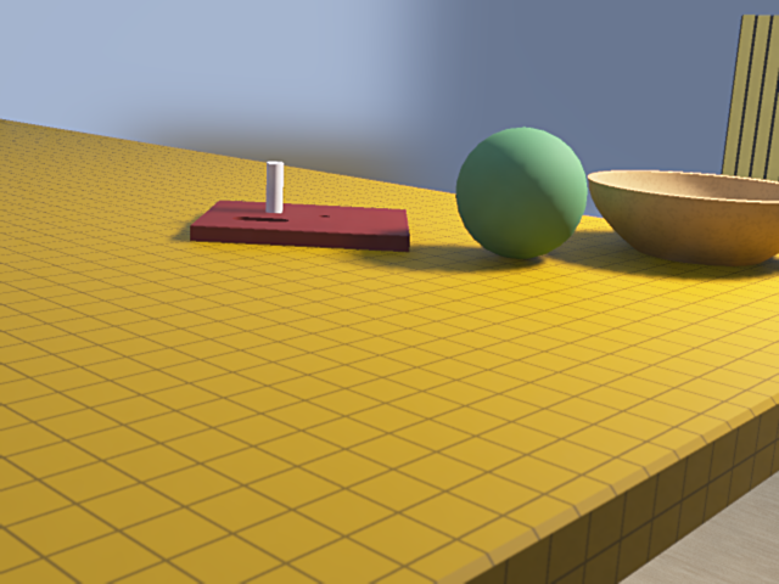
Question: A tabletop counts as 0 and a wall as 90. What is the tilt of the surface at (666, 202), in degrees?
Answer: 80

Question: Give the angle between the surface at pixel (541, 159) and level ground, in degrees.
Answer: 52

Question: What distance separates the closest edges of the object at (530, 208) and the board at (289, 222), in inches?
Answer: 1.1

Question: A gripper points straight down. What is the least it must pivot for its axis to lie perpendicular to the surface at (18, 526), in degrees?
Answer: 0

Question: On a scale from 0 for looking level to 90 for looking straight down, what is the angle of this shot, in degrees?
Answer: 13

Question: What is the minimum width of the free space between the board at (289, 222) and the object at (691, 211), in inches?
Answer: 4.0

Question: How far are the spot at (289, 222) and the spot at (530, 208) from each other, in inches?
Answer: 5.3

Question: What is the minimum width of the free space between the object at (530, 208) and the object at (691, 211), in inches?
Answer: 0.7

